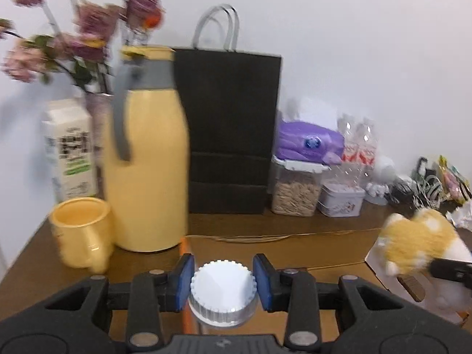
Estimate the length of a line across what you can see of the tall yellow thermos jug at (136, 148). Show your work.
Actual span ~ 13.0 cm
Endpoints: (102, 148), (189, 149)
Span in pixels = sqrt((189 - 102)**2 + (149 - 148)**2) = 87 px
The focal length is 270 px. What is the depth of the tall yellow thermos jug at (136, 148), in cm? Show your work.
Distance = focal length * actual span / span in pixels = 270 * 13.0 / 87 = 40.3 cm
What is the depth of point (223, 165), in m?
0.532
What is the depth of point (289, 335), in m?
0.062
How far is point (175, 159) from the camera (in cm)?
39.0
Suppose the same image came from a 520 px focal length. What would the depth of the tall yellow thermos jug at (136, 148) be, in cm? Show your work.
Distance = focal length * actual span / span in pixels = 520 * 13.0 / 87 = 77.7 cm
